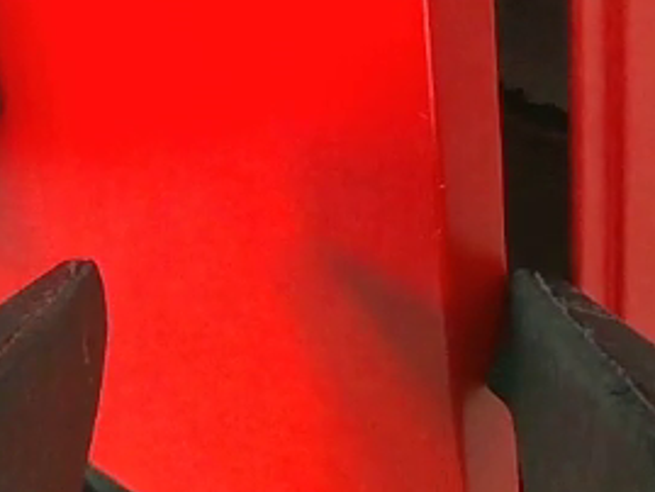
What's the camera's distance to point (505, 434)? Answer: Approximately 6.3 in.
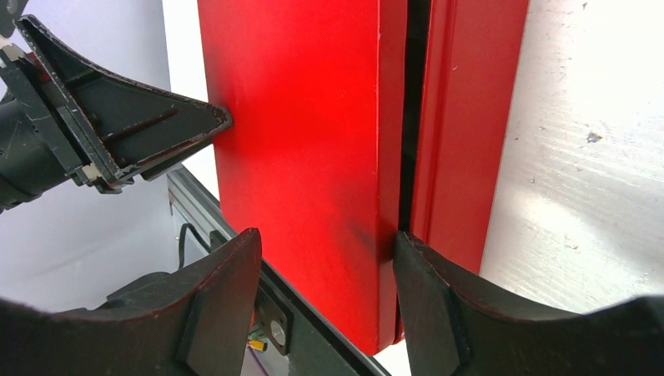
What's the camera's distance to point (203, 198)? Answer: Approximately 22.1 in.
